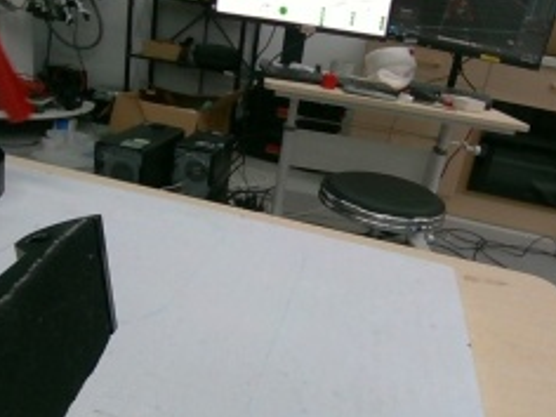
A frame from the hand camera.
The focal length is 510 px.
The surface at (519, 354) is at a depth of 36.3 cm.
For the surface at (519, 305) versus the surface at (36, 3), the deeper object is the surface at (36, 3).
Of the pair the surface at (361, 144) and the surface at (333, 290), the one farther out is the surface at (361, 144).
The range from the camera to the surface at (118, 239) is 40.4 cm.
